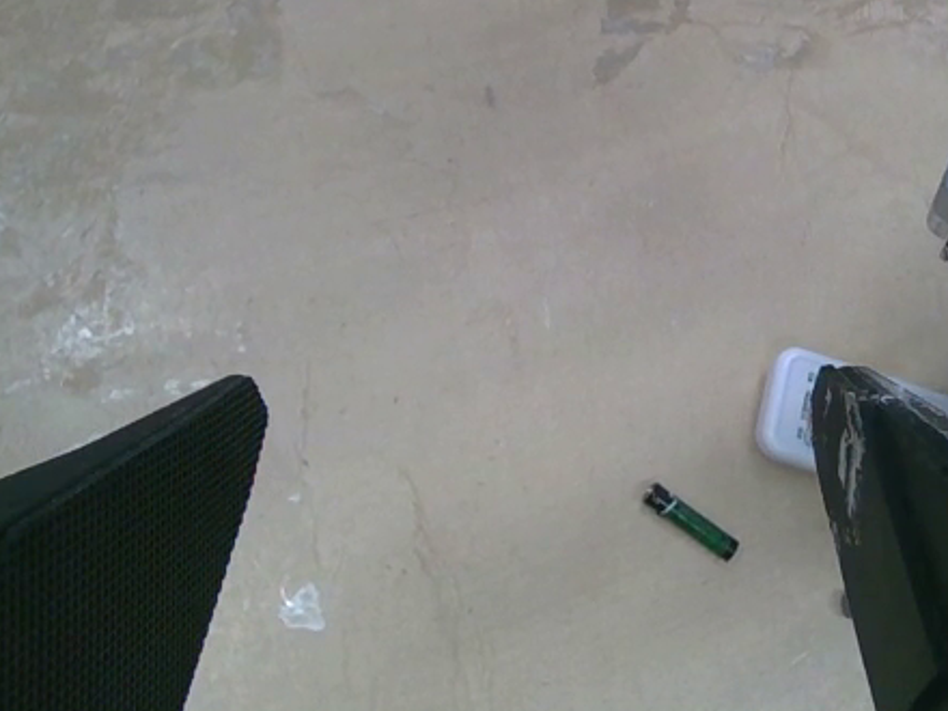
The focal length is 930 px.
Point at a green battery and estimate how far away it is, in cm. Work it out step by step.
Pixel: (690, 524)
Edges: (646, 490), (733, 554)
Size in the image = √((733 - 646)² + (554 - 490)²) = 108 px
Actual size ≈ 4.4 cm
Depth = focal length · actual size / size in the image = 930 · 4.4 / 108 = 37.9 cm
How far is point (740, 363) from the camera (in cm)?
41.8
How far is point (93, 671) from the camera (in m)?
0.093
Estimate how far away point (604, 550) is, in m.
0.379
